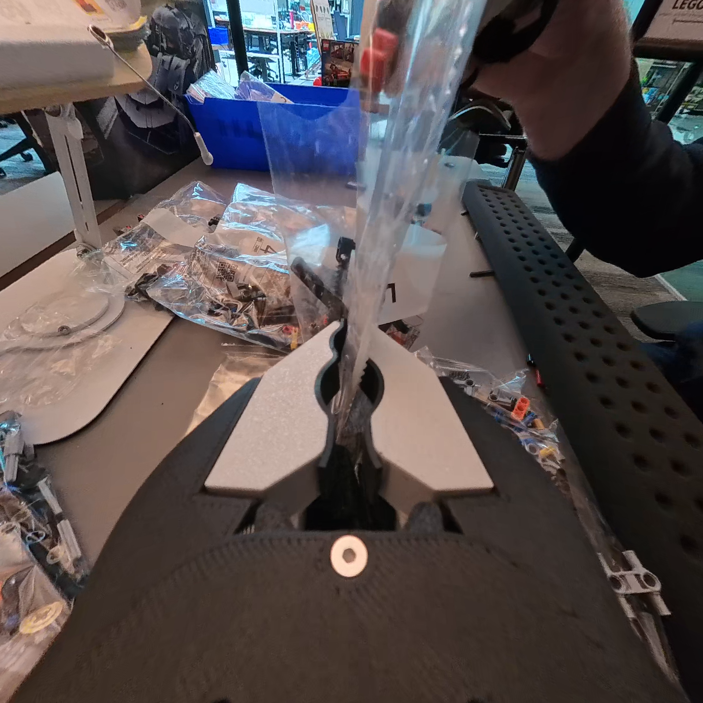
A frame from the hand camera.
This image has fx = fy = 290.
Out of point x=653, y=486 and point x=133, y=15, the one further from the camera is point x=133, y=15.
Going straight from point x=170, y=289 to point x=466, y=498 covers 27.9 centimeters.
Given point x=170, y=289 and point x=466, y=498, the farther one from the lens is point x=170, y=289.
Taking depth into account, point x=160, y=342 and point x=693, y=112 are 611.4 centimeters apart.
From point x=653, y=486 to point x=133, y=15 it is 47.2 centimeters.
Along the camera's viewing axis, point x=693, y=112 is 354.8 centimeters out.
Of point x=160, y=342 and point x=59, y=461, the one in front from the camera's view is point x=59, y=461.
